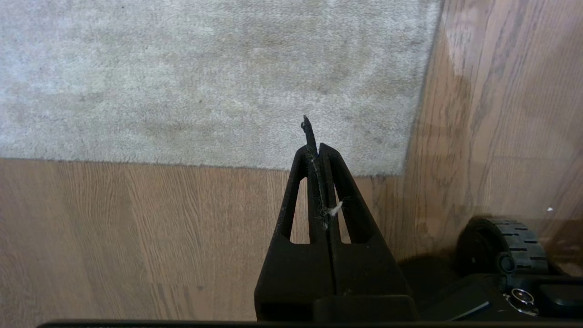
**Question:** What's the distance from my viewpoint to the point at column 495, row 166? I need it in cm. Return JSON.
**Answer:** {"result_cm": 50.3}

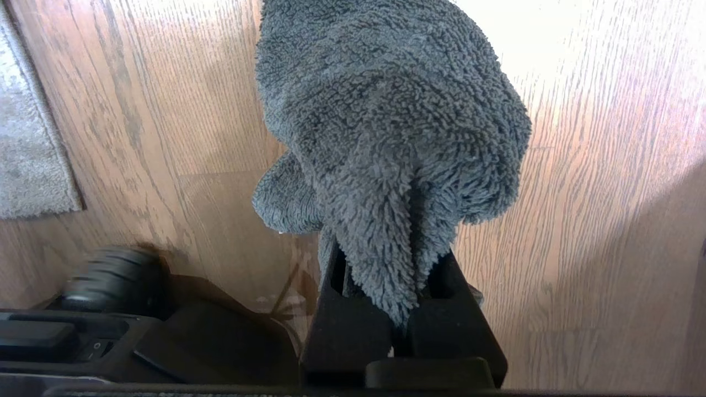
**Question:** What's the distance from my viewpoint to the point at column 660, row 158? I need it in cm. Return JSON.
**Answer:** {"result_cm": 46.8}

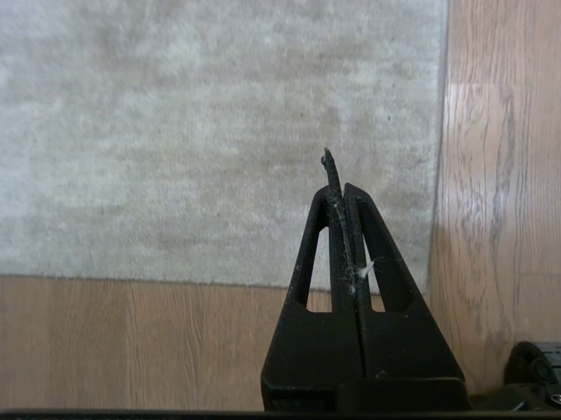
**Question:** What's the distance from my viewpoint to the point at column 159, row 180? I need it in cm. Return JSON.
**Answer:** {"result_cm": 62.4}

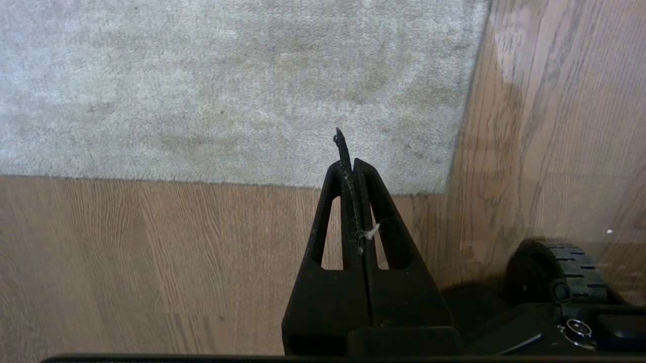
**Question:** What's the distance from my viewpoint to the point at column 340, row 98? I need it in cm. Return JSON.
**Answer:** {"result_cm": 45.1}

